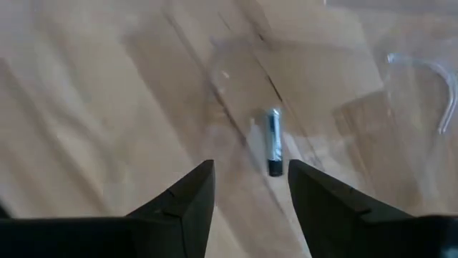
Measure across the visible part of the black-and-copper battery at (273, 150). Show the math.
Actual size ≈ 4.8 cm
Edge pixels: (272, 108), (275, 176)
Size in the image = sqrt((275 - 272)^2 + (176 - 108)^2) = 68 px
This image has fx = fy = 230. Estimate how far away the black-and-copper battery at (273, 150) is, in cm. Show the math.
Depth = focal length * actual size / size in the image = 230 * 4.8 / 68 = 16.2 cm
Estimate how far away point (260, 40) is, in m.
0.139
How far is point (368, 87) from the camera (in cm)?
13.7
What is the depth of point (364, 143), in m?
0.148
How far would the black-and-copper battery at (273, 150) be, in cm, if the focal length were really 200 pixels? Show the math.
Depth = focal length * actual size / size in the image = 200 * 4.8 / 68 = 14.1 cm
